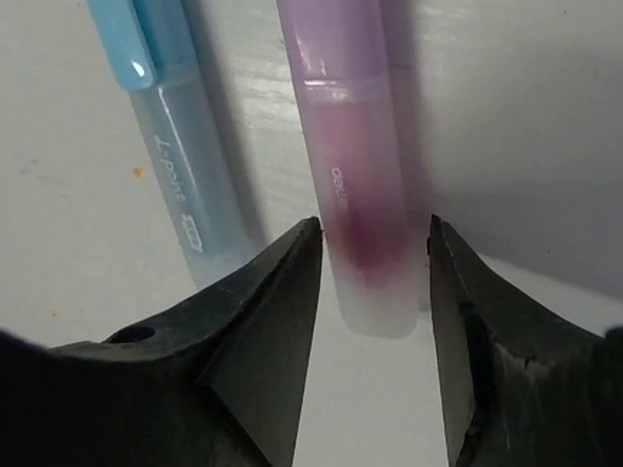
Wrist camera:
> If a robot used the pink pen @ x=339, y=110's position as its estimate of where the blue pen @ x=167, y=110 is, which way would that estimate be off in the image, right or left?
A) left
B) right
B
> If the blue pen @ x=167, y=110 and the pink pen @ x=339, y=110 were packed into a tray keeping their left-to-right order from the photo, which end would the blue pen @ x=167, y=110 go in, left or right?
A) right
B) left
B
